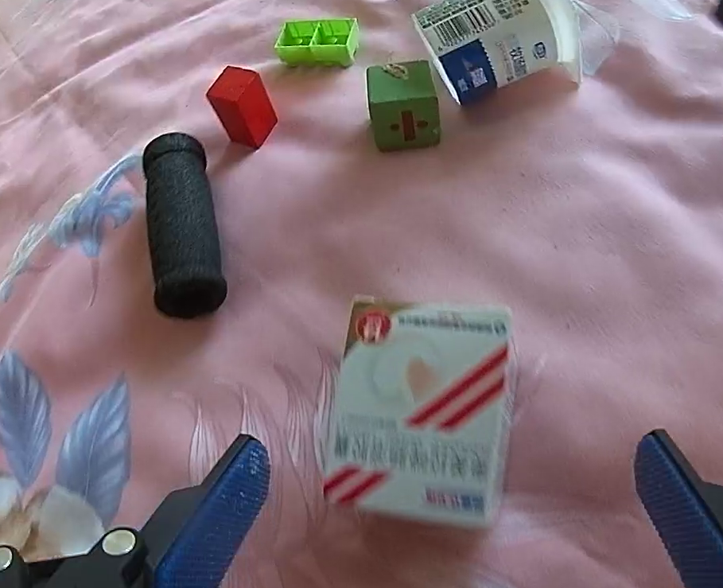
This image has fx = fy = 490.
The camera depth at the surface at 431,104 is 19.1 cm.
Seen from the camera, the surface at 109,26 lies at a depth of 37.0 cm.
Looking at the surface at 470,179 and the surface at 714,502, the camera sits closer to the surface at 714,502.
The z-distance from the camera to the surface at 500,181 is 18.9 cm.
Seen from the camera, the surface at 325,254 lies at a depth of 19.6 cm.
Measured point to point, the surface at 109,26 and the surface at 431,104 are 37.4 cm apart.
